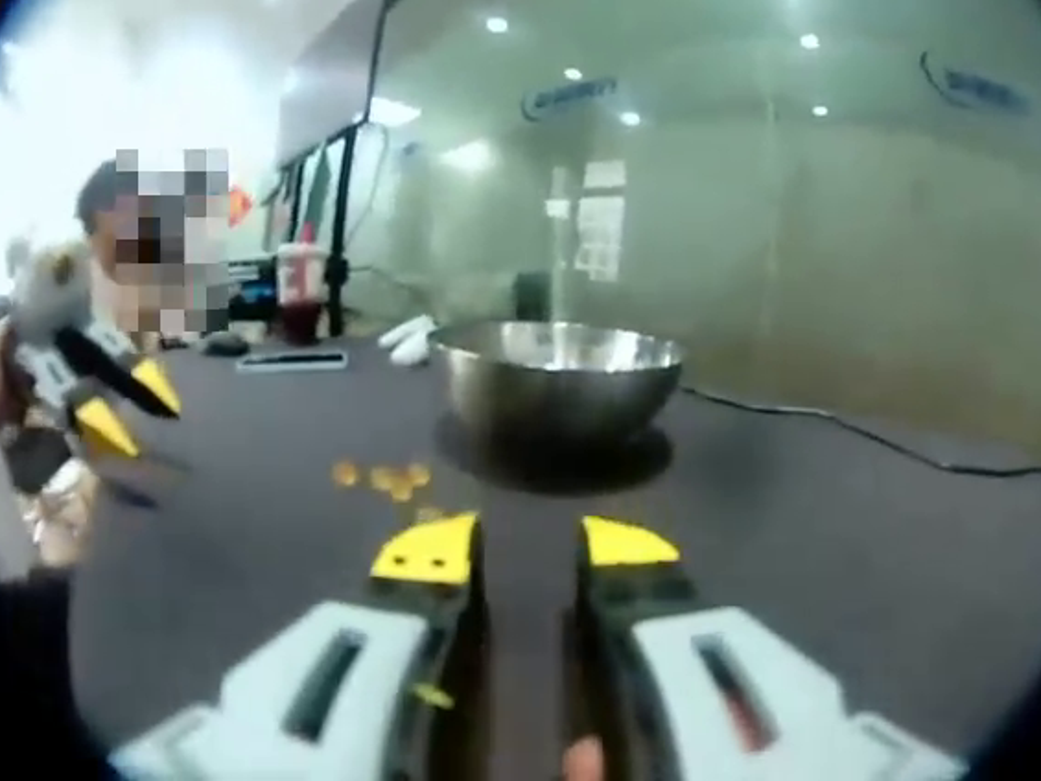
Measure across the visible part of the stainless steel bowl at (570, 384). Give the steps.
True size ≈ 14.5 cm
Edges: (449, 379), (675, 386)
Size in the image = √((675 - 449)² + (386 - 379)²) = 226 px
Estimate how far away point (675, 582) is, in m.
0.069
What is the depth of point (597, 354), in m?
0.364
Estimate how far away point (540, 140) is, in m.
0.727
